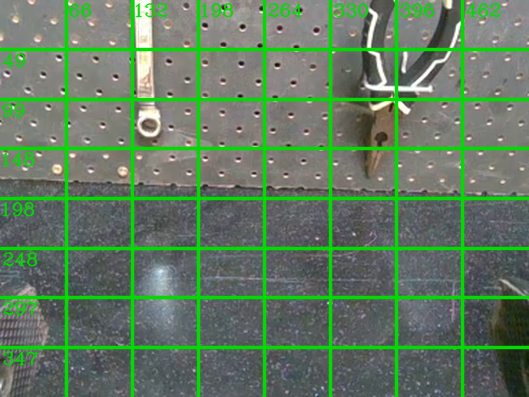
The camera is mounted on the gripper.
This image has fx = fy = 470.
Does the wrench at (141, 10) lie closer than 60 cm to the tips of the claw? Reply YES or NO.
YES
